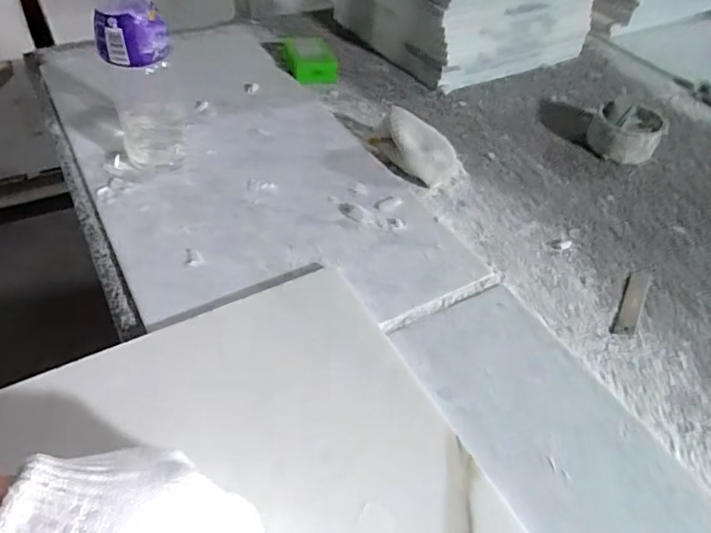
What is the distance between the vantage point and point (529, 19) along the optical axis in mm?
728

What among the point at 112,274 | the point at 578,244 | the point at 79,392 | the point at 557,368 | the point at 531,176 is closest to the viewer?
the point at 79,392

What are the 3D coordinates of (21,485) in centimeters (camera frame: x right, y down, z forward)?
(-14.7, 9.7, 23.3)

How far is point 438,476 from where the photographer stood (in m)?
0.353

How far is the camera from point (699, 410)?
0.420m

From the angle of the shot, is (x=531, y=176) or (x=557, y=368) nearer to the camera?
(x=557, y=368)

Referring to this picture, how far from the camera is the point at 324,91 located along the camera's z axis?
707mm

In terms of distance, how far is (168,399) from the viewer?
389 mm

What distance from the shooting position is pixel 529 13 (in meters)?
0.722

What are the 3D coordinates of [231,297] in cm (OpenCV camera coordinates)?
(-10.7, 2.7, 45.6)

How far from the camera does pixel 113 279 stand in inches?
18.98

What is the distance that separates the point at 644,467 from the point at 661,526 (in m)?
0.040

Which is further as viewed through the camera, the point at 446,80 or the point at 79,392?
the point at 446,80

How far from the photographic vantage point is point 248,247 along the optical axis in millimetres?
500

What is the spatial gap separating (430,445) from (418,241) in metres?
0.214

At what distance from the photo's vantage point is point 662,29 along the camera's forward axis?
0.891 m

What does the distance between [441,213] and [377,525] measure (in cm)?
32.4

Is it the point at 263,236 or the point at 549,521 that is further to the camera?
the point at 263,236

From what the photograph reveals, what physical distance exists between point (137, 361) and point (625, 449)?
36.9cm

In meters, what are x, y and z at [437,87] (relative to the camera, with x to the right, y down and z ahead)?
(0.112, -0.245, 0.718)

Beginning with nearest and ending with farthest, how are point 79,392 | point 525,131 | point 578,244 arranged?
point 79,392 → point 578,244 → point 525,131

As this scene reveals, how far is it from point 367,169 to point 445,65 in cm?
22.0

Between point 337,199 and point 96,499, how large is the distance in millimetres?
380
